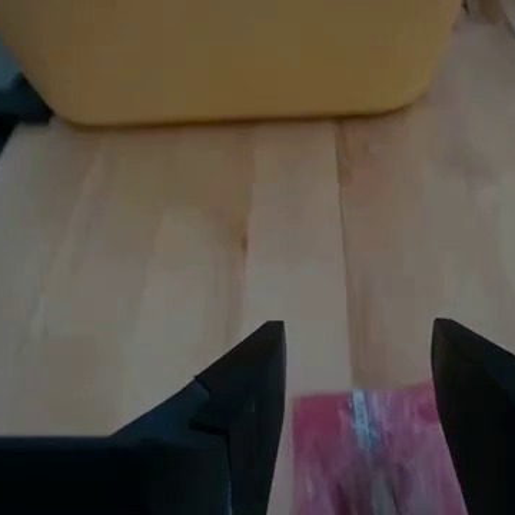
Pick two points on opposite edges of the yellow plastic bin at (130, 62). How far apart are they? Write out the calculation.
Physical size ~ 22.2 cm
Edge pixels: (19, 62), (435, 62)
Size in the image = 435 - 19 = 416 px
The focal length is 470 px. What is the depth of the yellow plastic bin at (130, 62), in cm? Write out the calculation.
Depth = focal length * physical size / size in the image = 470 * 22.2 / 416 = 25.1 cm
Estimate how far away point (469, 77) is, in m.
0.304
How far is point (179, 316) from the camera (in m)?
0.201
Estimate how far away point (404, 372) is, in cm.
18.4
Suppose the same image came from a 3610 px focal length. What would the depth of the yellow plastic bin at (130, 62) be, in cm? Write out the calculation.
Depth = focal length * physical size / size in the image = 3610 * 22.2 / 416 = 192.6 cm
